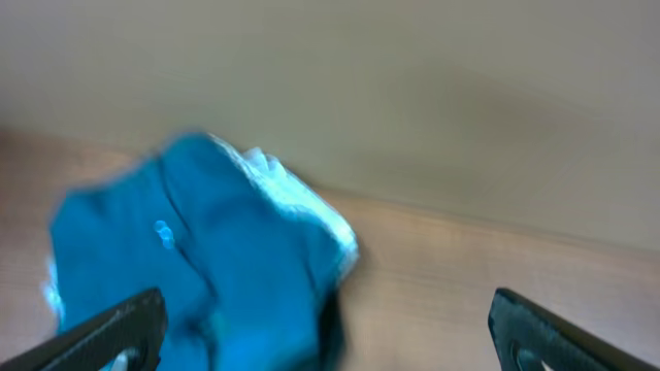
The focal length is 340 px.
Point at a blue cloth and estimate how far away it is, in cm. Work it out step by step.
Pixel: (177, 230)
Endpoints: (54, 252), (337, 252)
Apparent span = 337 - 54 = 283 px
True span ≈ 27.4 cm
Depth = focal length * true span / apparent span = 340 * 27.4 / 283 = 32.9 cm
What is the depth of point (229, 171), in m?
0.356
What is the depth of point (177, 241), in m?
0.311
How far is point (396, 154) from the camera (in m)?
0.348
